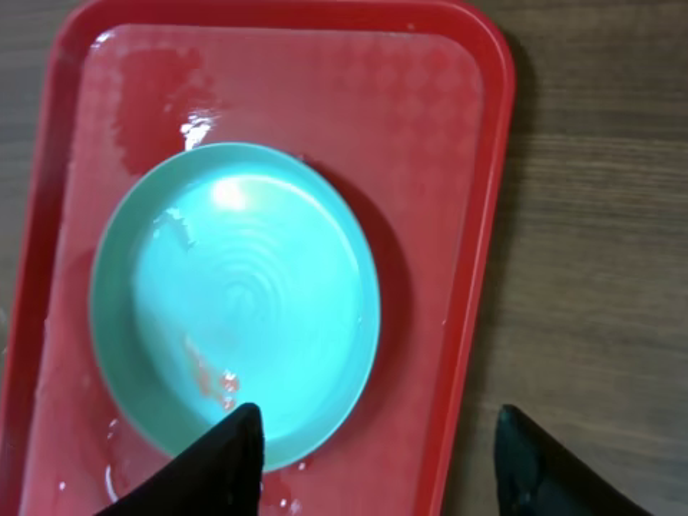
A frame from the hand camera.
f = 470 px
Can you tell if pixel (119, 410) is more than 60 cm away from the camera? No.
